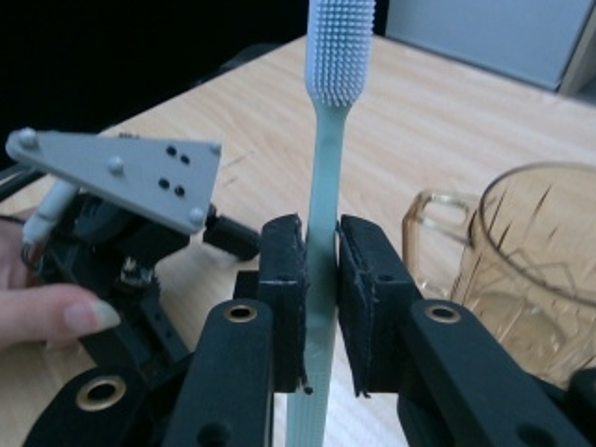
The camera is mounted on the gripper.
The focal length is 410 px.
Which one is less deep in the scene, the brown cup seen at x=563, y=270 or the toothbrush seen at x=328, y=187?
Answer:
The toothbrush.
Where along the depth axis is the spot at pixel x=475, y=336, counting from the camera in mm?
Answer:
Roughly 65 mm.
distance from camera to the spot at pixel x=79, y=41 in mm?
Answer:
Roughly 1116 mm.
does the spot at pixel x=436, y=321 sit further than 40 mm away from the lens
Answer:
Yes.
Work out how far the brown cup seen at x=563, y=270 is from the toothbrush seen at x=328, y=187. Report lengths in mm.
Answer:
Roughly 187 mm.
